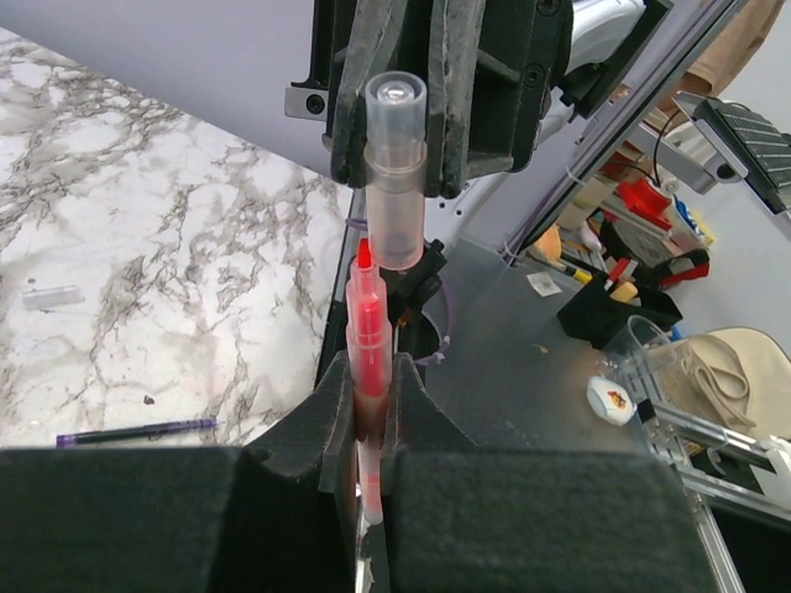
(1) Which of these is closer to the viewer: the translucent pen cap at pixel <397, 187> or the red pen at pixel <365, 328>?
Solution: translucent pen cap
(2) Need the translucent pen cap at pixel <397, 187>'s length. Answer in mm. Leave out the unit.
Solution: 33
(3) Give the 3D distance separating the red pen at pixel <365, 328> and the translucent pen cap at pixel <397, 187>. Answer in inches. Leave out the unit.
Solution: 1.3
